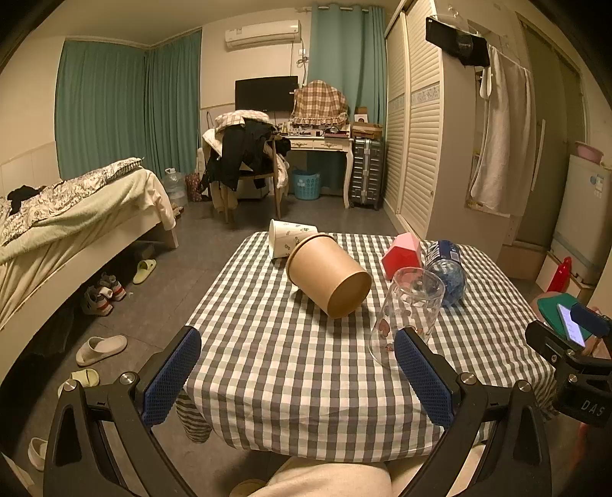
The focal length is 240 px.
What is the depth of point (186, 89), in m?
2.268
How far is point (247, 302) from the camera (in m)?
0.329
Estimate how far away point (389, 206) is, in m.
2.120
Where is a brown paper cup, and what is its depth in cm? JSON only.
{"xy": [326, 273], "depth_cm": 27.9}
